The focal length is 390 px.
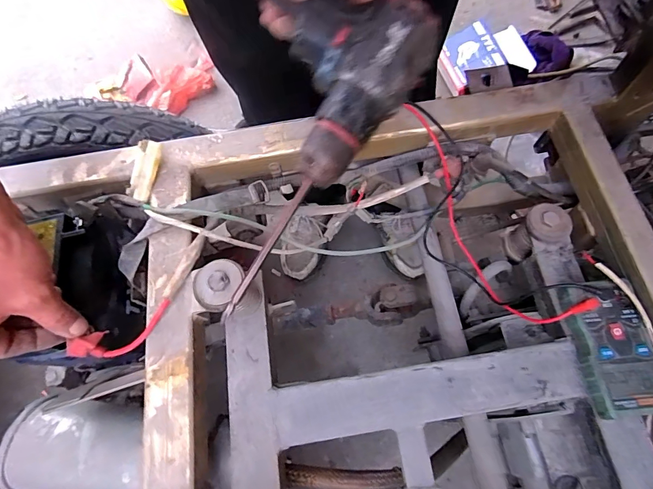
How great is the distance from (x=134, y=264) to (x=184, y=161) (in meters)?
0.114

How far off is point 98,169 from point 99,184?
15 millimetres

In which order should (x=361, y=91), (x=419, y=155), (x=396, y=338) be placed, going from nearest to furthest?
1. (x=361, y=91)
2. (x=419, y=155)
3. (x=396, y=338)

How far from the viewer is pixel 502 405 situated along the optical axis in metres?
0.330

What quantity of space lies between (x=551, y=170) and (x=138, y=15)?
3.912 ft

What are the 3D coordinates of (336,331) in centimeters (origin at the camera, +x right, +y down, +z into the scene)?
(2.2, 17.9, 79.2)

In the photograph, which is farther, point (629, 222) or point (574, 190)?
point (574, 190)

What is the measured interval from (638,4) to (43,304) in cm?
53.9

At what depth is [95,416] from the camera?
40.3cm

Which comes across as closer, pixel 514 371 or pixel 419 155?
pixel 514 371

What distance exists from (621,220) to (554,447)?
249 mm

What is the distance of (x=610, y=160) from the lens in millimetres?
356

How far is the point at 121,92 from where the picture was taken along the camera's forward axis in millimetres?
1050

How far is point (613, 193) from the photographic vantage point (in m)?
0.346

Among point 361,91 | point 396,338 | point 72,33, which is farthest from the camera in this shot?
point 72,33

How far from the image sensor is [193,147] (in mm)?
408

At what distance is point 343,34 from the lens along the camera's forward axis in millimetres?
283

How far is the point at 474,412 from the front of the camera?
0.330 m

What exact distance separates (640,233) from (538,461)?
0.862 feet

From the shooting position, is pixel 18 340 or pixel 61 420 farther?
pixel 61 420

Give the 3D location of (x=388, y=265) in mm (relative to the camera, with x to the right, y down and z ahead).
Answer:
(135, 46, 819)

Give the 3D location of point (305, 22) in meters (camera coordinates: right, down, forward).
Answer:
(-0.015, -0.167, 0.292)

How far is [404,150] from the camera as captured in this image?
0.424 meters
